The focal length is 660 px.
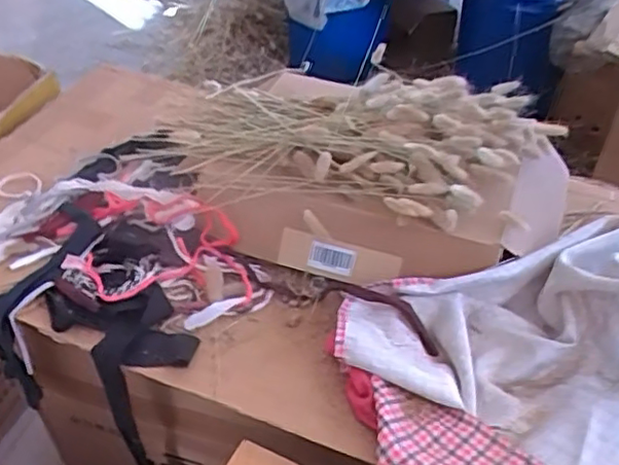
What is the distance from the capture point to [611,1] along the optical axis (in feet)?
4.089

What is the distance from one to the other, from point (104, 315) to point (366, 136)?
333 millimetres

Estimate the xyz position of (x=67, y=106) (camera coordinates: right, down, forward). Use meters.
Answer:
(-0.383, -0.199, 1.037)

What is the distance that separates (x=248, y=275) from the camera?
743 millimetres

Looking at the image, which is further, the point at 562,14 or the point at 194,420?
the point at 562,14

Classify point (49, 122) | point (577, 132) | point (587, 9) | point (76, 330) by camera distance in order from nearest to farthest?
point (76, 330) → point (49, 122) → point (587, 9) → point (577, 132)

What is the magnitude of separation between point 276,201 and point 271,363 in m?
0.177

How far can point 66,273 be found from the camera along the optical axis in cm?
73.2

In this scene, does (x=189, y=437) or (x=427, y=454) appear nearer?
(x=427, y=454)

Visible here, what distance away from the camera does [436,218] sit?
65.2 centimetres

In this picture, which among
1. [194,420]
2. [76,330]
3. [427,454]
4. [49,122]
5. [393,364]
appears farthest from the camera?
[49,122]

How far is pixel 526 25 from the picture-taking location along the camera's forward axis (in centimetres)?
139.0

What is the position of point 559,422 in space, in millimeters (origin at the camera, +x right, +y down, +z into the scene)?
(213, 161, 557)

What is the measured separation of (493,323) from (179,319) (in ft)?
1.057

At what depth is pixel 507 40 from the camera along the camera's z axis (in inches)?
54.37

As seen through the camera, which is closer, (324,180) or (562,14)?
(324,180)

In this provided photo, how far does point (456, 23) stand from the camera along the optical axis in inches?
68.71

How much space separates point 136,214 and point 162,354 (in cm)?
19.9

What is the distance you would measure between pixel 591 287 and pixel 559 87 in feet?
3.487

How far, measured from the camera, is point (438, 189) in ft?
2.192

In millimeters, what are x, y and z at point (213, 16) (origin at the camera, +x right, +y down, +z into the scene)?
(-334, -748, 2275)

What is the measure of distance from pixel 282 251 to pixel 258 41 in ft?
5.131

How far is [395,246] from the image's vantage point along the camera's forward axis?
68.8 cm
